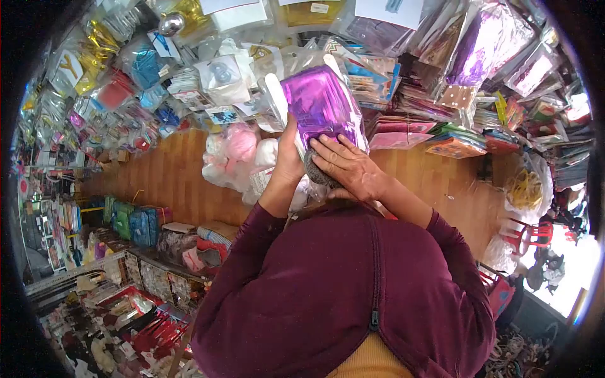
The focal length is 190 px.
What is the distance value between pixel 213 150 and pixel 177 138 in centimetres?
65.1

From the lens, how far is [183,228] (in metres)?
1.357

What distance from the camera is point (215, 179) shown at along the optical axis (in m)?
1.180

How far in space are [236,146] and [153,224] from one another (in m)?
0.981

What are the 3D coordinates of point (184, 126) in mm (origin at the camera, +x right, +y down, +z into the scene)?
(-937, -503, 1223)

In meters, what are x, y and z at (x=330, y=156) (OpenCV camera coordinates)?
(0.043, -0.061, 0.329)

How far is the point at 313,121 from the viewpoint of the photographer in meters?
0.316

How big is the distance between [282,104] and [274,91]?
27mm

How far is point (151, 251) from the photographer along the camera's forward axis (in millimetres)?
1179

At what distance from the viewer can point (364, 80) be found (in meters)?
0.436

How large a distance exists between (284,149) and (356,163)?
0.416ft

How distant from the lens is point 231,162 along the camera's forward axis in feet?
3.956

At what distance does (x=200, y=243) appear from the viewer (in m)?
1.068

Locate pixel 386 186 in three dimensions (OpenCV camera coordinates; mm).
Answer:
(152, -10, 341)

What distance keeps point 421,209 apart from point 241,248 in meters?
0.350

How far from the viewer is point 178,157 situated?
1446mm

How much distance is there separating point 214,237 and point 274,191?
917 millimetres

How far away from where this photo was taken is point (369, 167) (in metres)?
0.347
